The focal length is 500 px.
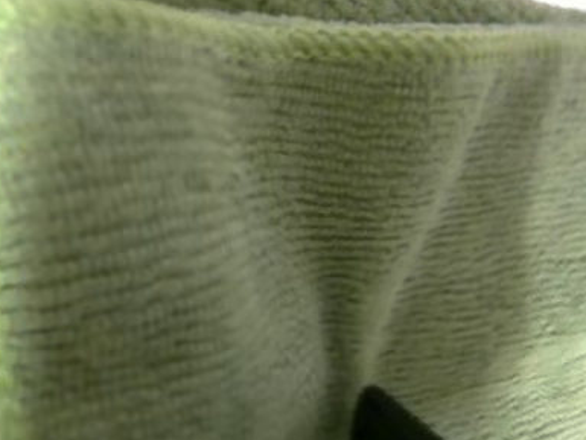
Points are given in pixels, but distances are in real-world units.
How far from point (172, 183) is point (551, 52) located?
8.6 cm

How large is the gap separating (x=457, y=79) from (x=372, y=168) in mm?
22

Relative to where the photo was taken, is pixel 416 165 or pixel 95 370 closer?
pixel 95 370

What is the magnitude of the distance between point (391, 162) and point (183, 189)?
42 mm

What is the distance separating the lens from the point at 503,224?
0.110m

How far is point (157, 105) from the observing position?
6.0cm

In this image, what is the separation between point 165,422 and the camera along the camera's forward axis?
6.4cm

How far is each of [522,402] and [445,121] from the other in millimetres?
67

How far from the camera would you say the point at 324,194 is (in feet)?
0.279

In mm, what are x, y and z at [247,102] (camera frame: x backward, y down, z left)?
(-73, -17, 7)

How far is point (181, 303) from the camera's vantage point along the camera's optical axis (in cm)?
6.4

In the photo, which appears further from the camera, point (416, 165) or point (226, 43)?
point (416, 165)

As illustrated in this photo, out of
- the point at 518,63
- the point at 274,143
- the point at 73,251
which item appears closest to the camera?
the point at 73,251

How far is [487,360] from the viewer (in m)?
0.111

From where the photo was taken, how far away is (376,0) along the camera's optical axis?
0.097m

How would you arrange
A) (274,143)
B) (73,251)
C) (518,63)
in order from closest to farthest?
(73,251), (274,143), (518,63)

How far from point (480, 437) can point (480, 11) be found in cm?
9.0

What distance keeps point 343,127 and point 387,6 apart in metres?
0.031

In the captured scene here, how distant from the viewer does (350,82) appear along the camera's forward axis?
0.271 ft

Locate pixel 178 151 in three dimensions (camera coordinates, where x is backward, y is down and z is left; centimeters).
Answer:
(-6.2, -0.9, 1.5)

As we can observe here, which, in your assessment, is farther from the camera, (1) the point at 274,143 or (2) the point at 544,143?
(2) the point at 544,143

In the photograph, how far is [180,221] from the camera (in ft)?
0.206

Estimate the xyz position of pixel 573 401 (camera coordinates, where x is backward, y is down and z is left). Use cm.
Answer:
(-12.4, 4.3, -6.5)
